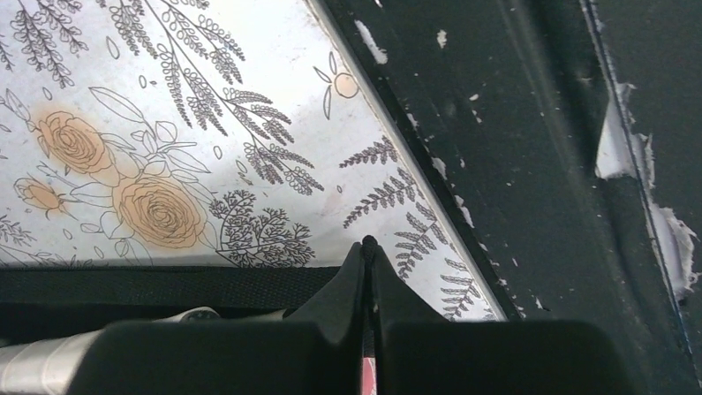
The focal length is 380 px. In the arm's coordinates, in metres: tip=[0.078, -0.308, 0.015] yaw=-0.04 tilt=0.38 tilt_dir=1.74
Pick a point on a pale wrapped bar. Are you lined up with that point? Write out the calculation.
Pale wrapped bar: at (54, 367)
Spot straight below the gripper: (373, 233)
Gap right in the picture ≈ -0.124 m
Gap up in the picture ≈ -0.044 m
Picture right, in the arm's axes = (cos(yaw), sin(yaw)) = (cos(-0.04), sin(-0.04)) = (0.999, -0.040)
Picture up, in the arm's axes = (-sin(yaw), cos(yaw)) = (0.040, 0.999)
Move = gap right · picture right + gap up · picture up = -0.124 · (0.999, -0.040) + (-0.044) · (0.040, 0.999) = (-0.126, -0.039) m
Goal = tip + move = (0.078, -0.308) + (-0.126, -0.039) = (-0.048, -0.347) m
Distance to move = √((-0.126)² + (-0.039)²) = 0.132 m
Lined up (within 0.02 m)? 0.132 ≥ 0.02, so no
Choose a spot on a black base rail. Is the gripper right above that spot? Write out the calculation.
Black base rail: at (530, 163)
Spot straight below the gripper: (373, 233)
Gap right in the picture ≈ 0.057 m
Gap up in the picture ≈ 0.036 m
Picture right, in the arm's axes = (cos(yaw), sin(yaw)) = (cos(-0.04), sin(-0.04)) = (0.999, -0.040)
Picture up, in the arm's axes = (-sin(yaw), cos(yaw)) = (0.040, 0.999)
Move = gap right · picture right + gap up · picture up = 0.057 · (0.999, -0.040) + 0.036 · (0.040, 0.999) = (0.058, 0.034) m
Goal = tip + move = (0.078, -0.308) + (0.058, 0.034) = (0.136, -0.274) m
Distance to move = √(0.058² + 0.034²) = 0.067 m
Lined up (within 0.02 m)? 0.067 ≥ 0.02, so no
